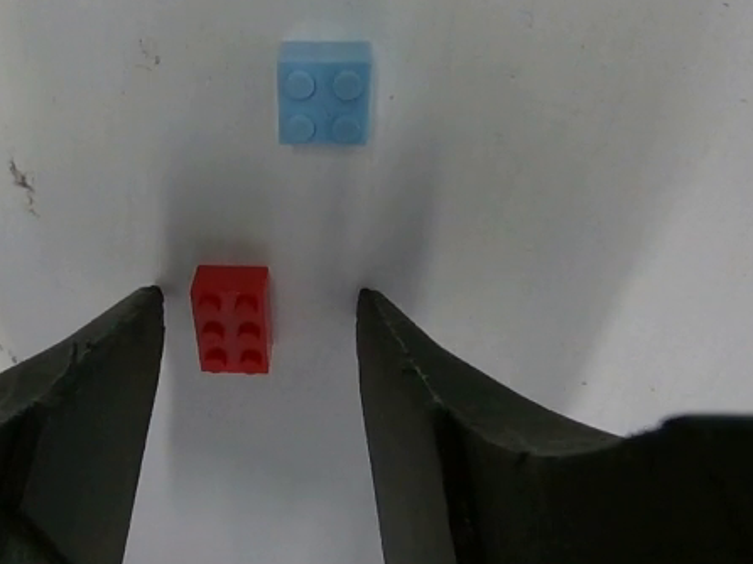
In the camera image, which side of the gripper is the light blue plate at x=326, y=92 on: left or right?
right
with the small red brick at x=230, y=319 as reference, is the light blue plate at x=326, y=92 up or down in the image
up
